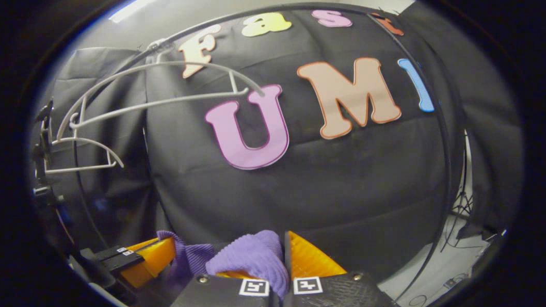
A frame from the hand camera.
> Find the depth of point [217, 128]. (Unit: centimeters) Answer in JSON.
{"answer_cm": 61.6}
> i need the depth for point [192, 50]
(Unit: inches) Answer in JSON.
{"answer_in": 24.1}
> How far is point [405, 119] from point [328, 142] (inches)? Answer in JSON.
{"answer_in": 13.6}
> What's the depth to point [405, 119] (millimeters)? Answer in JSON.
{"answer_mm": 469}
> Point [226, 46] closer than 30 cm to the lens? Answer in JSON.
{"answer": false}
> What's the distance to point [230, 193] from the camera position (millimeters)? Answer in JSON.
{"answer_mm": 584}
